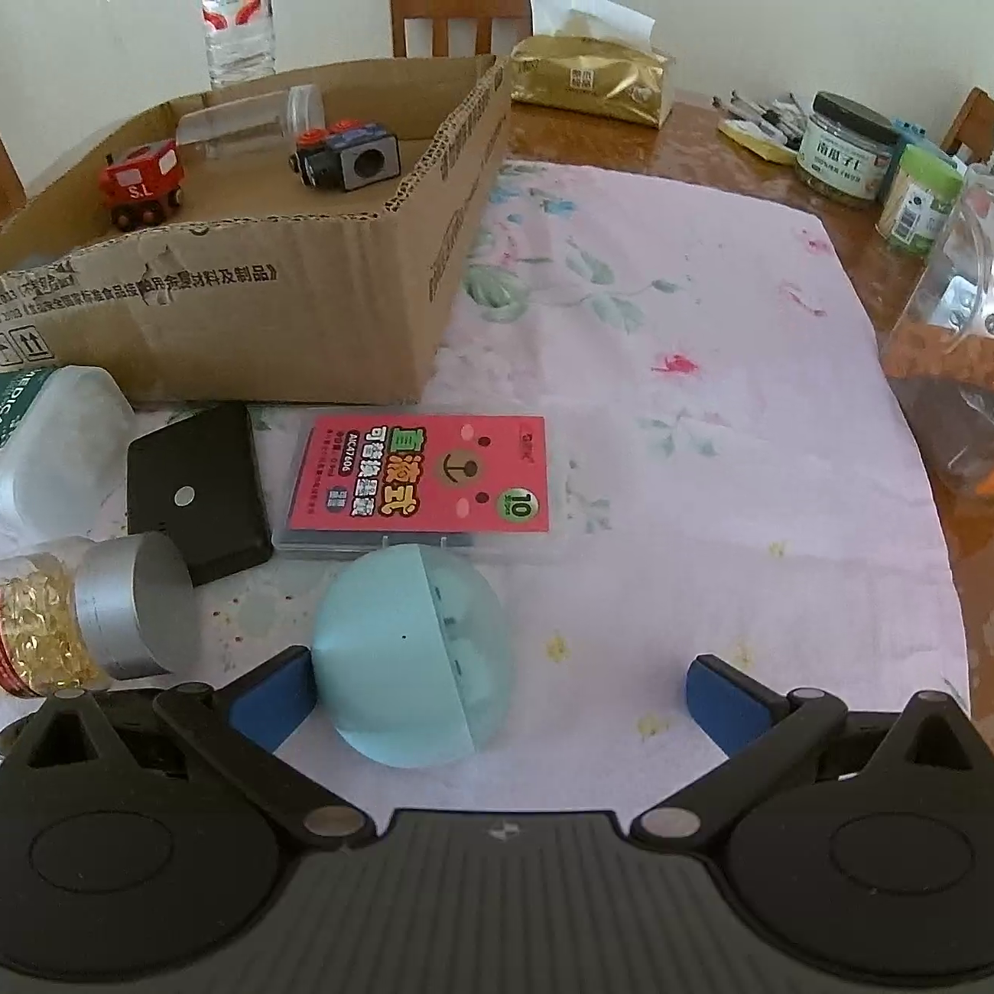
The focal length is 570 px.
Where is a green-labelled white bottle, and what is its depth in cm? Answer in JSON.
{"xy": [19, 456], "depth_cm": 13.4}
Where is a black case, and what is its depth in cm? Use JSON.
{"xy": [195, 490], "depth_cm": 16.8}
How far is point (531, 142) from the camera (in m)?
0.335
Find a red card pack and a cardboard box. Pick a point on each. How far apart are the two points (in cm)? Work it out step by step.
Red card pack: pixel (428, 482), depth: about 16.8 cm
Cardboard box: pixel (233, 322), depth: about 15.5 cm
Offset across the image: about 8.0 cm
Depth offset = 16.8 - 15.5 = 1.3 cm
Distance = sqrt(offset across the image^2 + depth offset^2) = sqrt(8.0^2 + 1.3^2) = 8.1 cm
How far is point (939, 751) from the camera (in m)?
0.065
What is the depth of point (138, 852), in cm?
4.3
